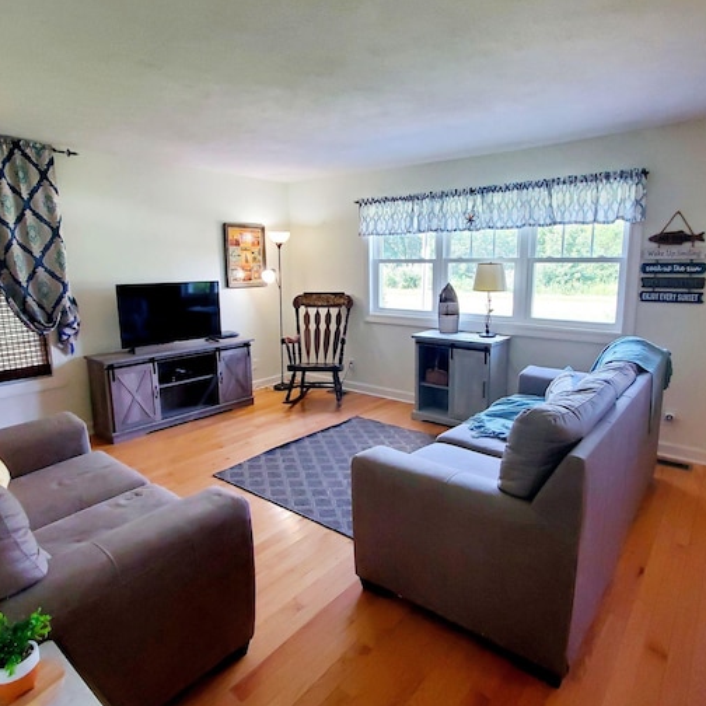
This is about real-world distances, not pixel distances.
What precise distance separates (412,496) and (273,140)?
2.78 meters

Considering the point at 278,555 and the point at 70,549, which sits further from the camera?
the point at 278,555

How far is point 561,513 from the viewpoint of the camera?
147 cm

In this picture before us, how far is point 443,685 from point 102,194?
13.5 feet

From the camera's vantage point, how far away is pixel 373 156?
3.90 m

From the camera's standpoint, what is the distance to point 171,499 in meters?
2.03

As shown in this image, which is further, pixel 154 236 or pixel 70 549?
pixel 154 236

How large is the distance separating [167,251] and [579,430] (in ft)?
12.9

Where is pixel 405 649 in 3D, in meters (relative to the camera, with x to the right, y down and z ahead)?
(0.20, 1.11, 1.78)

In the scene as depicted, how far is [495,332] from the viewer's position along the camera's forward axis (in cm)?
401

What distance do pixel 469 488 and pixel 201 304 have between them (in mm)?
3365

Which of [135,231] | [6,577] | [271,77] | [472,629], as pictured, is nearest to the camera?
[6,577]

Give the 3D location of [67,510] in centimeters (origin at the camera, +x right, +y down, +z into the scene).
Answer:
(-116, 64, 200)

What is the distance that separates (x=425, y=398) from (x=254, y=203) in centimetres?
276

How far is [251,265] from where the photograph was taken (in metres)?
5.00

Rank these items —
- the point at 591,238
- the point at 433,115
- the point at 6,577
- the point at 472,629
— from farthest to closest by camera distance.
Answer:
1. the point at 591,238
2. the point at 433,115
3. the point at 472,629
4. the point at 6,577

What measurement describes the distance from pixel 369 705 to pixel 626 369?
1.73 meters

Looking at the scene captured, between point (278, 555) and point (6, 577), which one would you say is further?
point (278, 555)

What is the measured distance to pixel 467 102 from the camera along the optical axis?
8.37ft

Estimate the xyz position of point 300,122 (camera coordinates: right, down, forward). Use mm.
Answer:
(-335, -1507, 2961)

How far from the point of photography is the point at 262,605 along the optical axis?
2.04 meters

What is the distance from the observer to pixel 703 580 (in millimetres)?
2042

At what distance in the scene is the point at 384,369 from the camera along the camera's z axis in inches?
192
